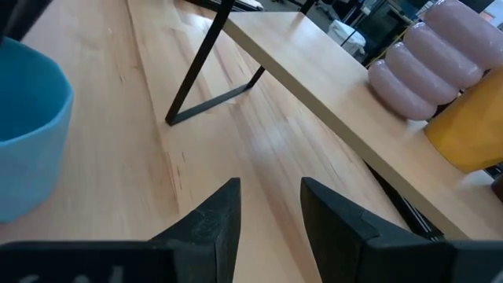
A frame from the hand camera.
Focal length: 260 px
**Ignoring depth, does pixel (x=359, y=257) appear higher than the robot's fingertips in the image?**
No.

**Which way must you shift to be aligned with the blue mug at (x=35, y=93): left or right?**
Aligning the TCP with the blue mug at (x=35, y=93) requires a shift to the left.

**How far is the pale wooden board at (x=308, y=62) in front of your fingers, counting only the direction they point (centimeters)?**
Along the tool axis, the pale wooden board at (x=308, y=62) sits beyond the tool tip by 16.7 centimeters.

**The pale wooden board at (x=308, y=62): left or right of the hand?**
Aligning the TCP with the pale wooden board at (x=308, y=62) requires a shift to the right.

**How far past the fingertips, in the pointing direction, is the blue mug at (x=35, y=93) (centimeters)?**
Measured along the approach axis, the fingertips are short of the blue mug at (x=35, y=93) by 7.9 centimeters.

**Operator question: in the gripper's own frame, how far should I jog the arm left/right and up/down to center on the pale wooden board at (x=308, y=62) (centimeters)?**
To center the pale wooden board at (x=308, y=62) on the tool axis, the gripper moves 4.7 centimeters to the right and 4.2 centimeters up.

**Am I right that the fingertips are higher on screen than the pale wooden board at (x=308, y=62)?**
No.

